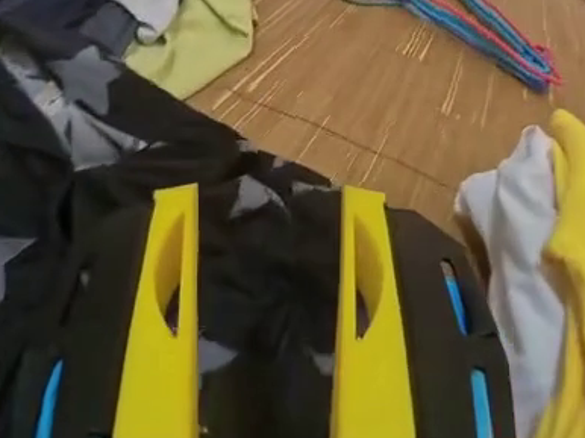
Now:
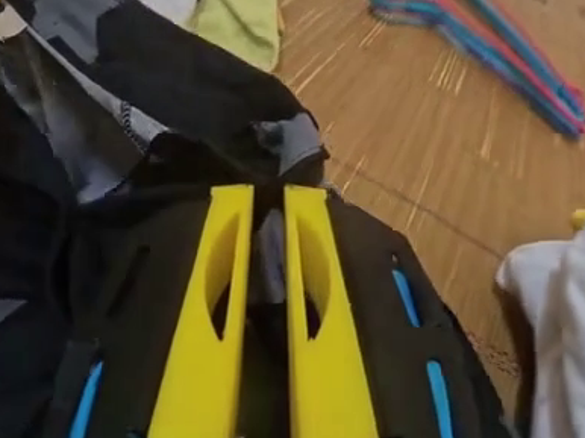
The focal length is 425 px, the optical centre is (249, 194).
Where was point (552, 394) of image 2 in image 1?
[496, 290]
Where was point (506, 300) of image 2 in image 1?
[465, 227]
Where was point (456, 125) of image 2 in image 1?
[420, 86]
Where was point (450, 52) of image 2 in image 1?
[418, 25]
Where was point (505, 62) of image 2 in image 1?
[469, 29]
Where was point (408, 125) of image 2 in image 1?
[372, 89]
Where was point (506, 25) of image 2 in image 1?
out of view
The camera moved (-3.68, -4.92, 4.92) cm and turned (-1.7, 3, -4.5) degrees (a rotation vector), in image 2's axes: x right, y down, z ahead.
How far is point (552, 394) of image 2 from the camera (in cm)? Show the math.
In image 1: (496, 290)
Lens distortion: too large to triangulate
Depth ≈ 18.4 cm
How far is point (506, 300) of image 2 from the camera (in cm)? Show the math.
In image 1: (465, 227)
Lens distortion: too large to triangulate
Depth ≈ 28.9 cm
